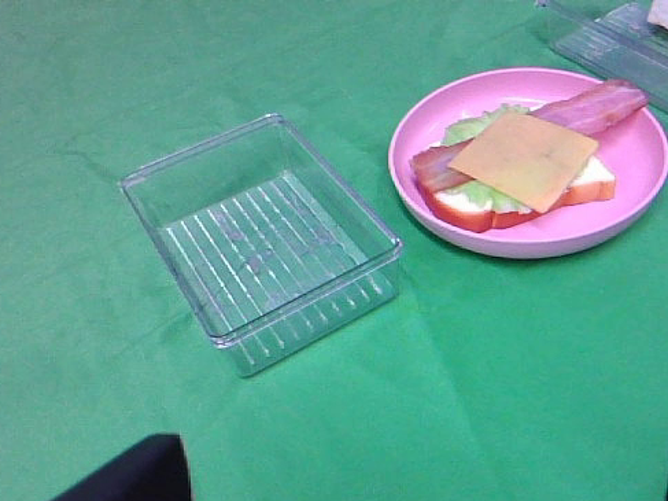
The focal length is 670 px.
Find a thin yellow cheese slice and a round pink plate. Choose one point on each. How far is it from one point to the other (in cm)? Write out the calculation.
Thin yellow cheese slice: pixel (526, 157), depth: about 51.2 cm
Round pink plate: pixel (635, 150), depth: about 53.2 cm
Gap across the image: about 8.9 cm
Depth gap = 53.2 - 51.2 = 2.0 cm
Straight-line distance = sqrt(gap across the image^2 + depth gap^2) = sqrt(8.9^2 + 2.0^2) = 9.1 cm
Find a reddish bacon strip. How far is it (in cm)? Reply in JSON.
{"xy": [598, 109], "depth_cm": 53.9}
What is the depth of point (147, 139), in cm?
61.5
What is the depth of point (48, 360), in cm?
45.8
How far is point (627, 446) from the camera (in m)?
0.388
